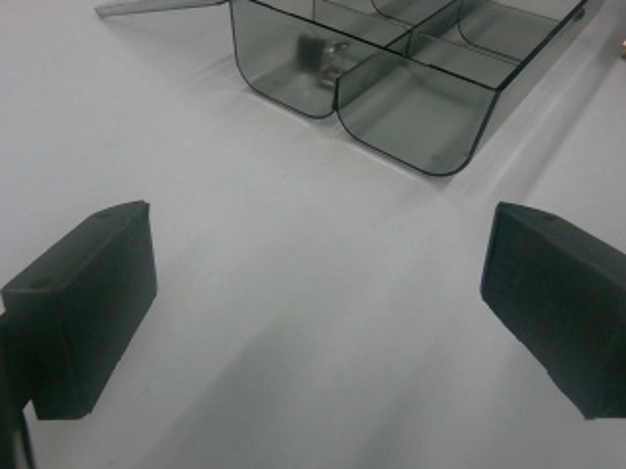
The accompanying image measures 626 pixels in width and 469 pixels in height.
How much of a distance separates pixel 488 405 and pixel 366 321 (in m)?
0.04

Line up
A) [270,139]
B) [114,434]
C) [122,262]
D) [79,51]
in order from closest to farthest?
1. [122,262]
2. [114,434]
3. [270,139]
4. [79,51]

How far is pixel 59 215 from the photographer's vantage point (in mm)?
152

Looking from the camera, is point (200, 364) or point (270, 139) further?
point (270, 139)

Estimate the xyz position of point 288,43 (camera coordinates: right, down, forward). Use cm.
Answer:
(-1.1, -8.0, 17.8)

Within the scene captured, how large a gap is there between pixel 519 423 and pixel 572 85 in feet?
0.64

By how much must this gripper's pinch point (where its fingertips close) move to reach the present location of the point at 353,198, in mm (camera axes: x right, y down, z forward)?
(11, -16, 55)

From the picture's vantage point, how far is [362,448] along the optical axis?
0.11m

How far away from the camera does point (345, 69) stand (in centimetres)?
16.9

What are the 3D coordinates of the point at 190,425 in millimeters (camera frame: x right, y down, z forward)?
(-32, 49, 108)

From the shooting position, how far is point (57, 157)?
173 millimetres

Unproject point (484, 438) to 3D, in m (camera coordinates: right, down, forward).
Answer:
(0.044, 0.053, 0.111)

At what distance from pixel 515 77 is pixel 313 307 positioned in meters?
0.10

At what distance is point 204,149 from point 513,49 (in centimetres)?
18.8

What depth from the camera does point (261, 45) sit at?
18.8 cm

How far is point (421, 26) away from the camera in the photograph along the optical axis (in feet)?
0.70

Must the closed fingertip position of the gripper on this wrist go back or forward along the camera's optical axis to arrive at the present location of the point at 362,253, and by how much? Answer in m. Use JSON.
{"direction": "forward", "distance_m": 0.037}

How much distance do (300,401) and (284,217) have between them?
68mm

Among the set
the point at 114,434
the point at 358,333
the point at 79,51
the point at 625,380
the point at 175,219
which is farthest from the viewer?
the point at 79,51

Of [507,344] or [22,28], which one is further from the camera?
[22,28]

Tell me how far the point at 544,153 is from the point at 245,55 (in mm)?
143

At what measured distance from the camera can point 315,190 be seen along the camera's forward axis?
0.17 metres

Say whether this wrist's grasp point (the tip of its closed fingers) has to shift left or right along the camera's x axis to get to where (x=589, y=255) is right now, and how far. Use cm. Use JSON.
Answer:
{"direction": "right", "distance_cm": 3.8}

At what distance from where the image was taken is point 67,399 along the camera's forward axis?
0.210 feet

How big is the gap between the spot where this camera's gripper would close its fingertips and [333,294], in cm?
3.1

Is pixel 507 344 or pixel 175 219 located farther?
pixel 175 219

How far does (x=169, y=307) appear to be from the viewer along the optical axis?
0.426 ft
